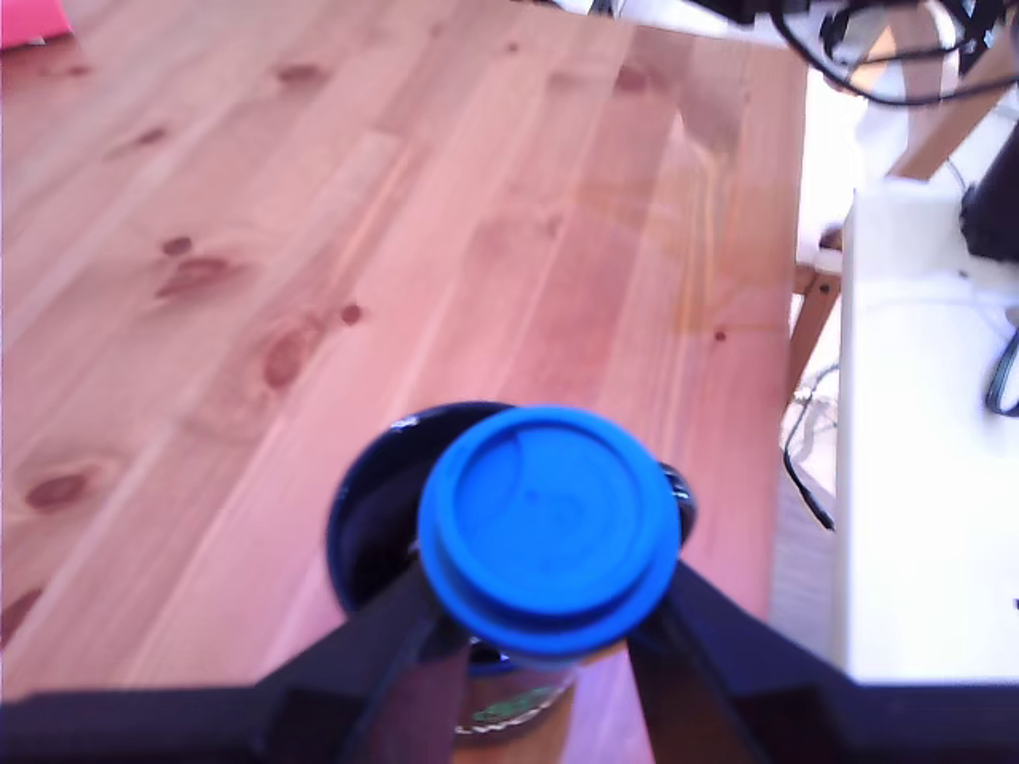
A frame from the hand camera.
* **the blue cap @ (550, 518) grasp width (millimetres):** 36
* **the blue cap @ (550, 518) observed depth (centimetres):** 9.7
